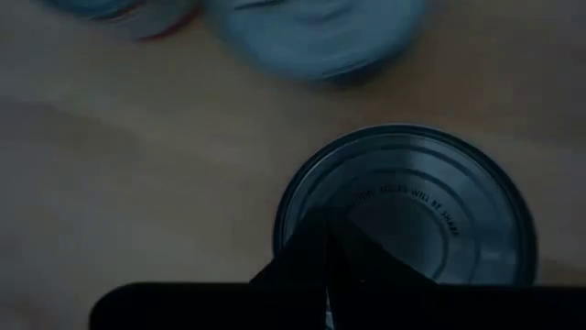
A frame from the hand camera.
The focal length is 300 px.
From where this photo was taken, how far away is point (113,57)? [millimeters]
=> About 144 millimeters
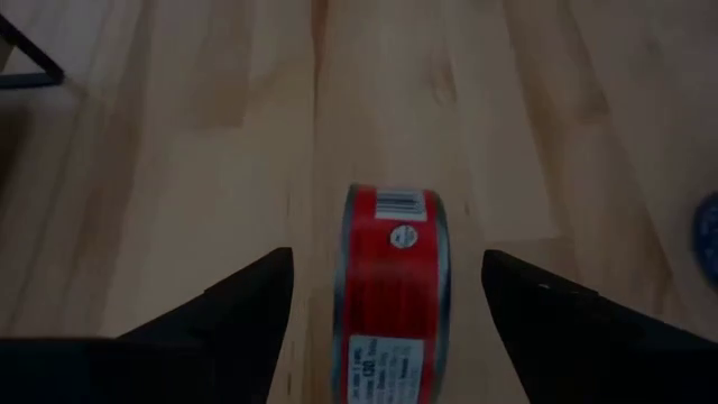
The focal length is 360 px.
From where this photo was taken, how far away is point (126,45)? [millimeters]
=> About 267 millimeters
